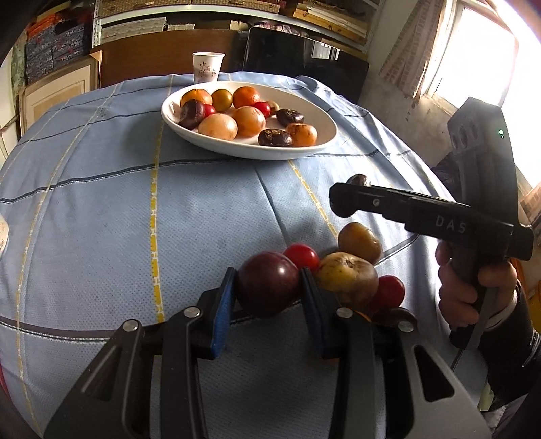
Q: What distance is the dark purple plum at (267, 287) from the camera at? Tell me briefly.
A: Its depth is about 10.1 cm.
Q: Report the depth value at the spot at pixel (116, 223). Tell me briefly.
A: The spot at pixel (116, 223) sits about 14.6 cm away.
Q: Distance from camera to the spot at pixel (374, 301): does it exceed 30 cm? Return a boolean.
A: False
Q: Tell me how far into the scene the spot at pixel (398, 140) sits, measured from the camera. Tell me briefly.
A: Roughly 39.6 cm from the viewpoint.
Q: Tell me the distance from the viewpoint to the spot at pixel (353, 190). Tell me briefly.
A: Somewhere near 14.3 cm.
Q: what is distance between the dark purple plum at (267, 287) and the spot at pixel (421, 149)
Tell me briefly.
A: That's roughly 159.4 cm.
